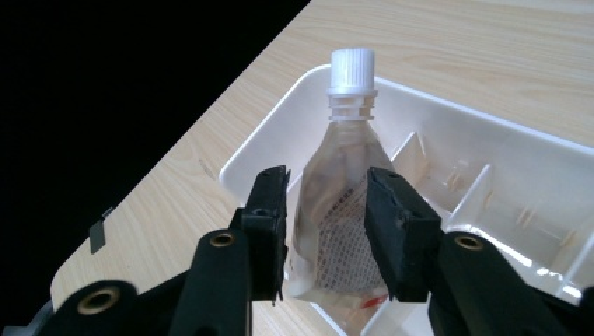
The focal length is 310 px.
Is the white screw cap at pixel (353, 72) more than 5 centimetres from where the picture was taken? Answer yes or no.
Yes

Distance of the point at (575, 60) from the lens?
24.7 centimetres

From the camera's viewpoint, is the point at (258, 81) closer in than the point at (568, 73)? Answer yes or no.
No

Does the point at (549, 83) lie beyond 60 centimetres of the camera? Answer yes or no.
No

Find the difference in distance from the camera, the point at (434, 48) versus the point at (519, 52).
4.3 centimetres

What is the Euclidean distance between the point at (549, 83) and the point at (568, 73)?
1.4 centimetres

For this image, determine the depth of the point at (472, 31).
30.5 centimetres

